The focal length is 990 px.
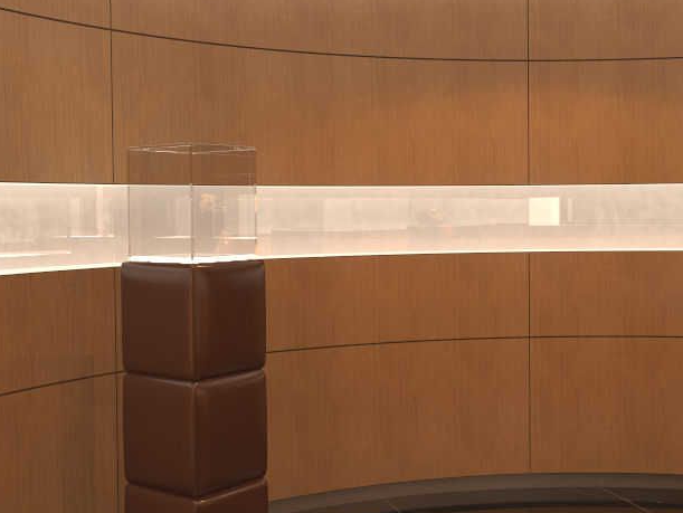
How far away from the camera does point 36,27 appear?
4395mm

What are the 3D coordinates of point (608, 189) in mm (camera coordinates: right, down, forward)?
(1609, -405, 5990)

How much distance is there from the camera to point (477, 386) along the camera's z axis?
5988 millimetres

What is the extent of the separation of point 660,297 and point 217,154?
3.09m

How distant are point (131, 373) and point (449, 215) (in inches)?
92.2

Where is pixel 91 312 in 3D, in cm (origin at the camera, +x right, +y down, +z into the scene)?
(-119, 27, 470)

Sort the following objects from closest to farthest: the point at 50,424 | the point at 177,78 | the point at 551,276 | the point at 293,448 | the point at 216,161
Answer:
the point at 216,161 → the point at 50,424 → the point at 177,78 → the point at 293,448 → the point at 551,276

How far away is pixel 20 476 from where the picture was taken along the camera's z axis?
14.4ft

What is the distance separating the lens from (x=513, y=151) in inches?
234

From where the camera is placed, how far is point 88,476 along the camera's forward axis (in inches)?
186

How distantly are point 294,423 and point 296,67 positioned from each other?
1988 millimetres

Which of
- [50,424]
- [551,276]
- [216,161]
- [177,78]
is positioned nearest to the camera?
[216,161]

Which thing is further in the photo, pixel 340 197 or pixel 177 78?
pixel 340 197

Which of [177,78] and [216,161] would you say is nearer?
[216,161]

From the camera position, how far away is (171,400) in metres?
4.15

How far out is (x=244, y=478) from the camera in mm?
4334

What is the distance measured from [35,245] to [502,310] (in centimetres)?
284

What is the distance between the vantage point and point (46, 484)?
177 inches

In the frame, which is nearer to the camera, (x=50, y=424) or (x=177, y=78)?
(x=50, y=424)

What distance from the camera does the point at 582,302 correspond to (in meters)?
6.02

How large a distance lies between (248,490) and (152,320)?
0.86m

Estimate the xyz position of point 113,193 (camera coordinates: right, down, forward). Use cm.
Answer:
(-111, -30, 480)

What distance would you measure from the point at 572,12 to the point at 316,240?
2.08 m
